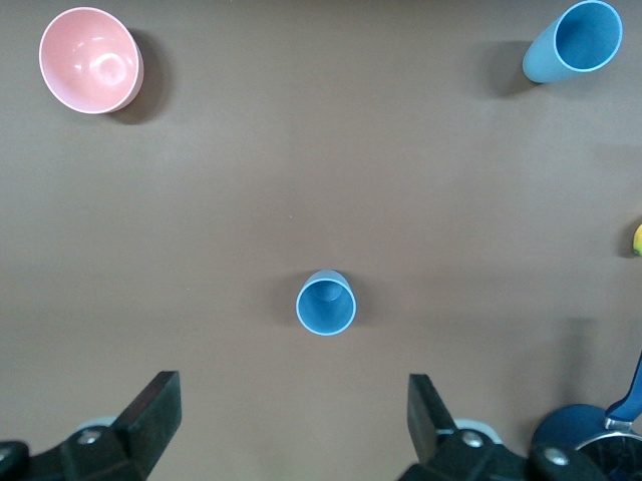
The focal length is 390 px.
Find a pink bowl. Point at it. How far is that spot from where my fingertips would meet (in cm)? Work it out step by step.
Where the fingertips would meet: at (297, 383), depth ~ 16.4 cm
Pink bowl: at (90, 55), depth ~ 54.8 cm
Ahead = object depth - fingertip depth = 54.8 - 16.4 = 38.4 cm
Right of the fingertips ~ -32.1 cm
Down from the fingertips ~ -32.6 cm
Straight-line distance = sqrt(ahead**2 + right**2 + down**2) = sqrt(38.4**2 + (-32.1)**2 + (-32.6)**2) = 59.7 cm
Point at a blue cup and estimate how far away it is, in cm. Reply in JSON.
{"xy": [326, 303], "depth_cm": 60.0}
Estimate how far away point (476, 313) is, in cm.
61.2
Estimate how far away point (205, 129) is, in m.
0.578
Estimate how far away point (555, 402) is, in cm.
63.3
